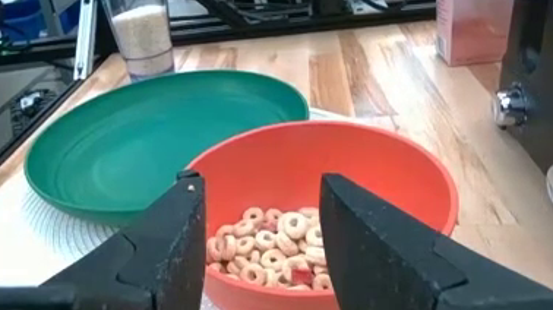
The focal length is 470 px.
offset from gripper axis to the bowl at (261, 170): 2 centimeters right, then 9 centimeters down
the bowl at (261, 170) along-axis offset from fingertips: 19 centimeters
